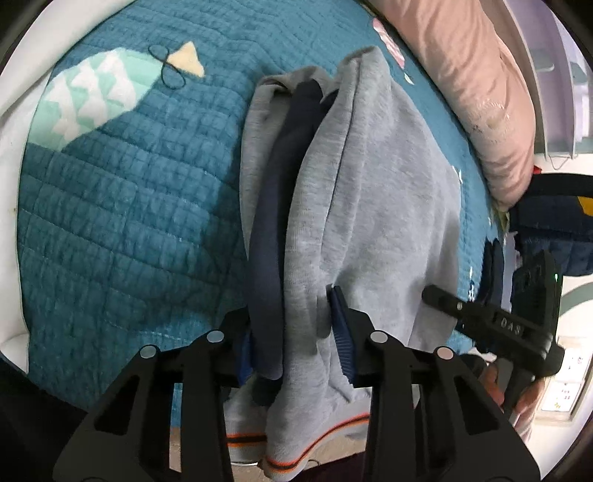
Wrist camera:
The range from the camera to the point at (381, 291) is 15 centimeters.
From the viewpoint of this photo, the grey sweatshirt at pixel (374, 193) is 14 centimeters away.
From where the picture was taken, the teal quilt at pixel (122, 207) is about 9 centimeters away.
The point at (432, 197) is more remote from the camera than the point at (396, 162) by 3 centimeters.
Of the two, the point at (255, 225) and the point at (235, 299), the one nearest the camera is the point at (255, 225).
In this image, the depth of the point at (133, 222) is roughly 9 centimeters.
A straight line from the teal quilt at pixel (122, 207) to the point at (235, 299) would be 8 centimeters long.
